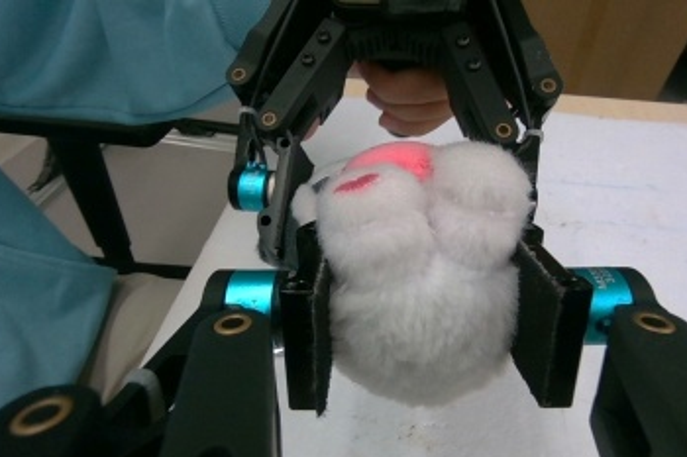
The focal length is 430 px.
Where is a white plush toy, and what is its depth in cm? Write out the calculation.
Location: (421, 210)
Opposite edges: (397, 143), (464, 393)
Apparent span = sqrt((464 - 397)**2 + (393 - 143)**2) = 259 px
Real span ~ 5.7 cm
Depth = focal length * real span / apparent span = 430 * 5.7 / 259 = 9.5 cm
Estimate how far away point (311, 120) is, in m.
0.153
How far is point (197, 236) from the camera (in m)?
1.265
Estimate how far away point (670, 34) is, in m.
1.574
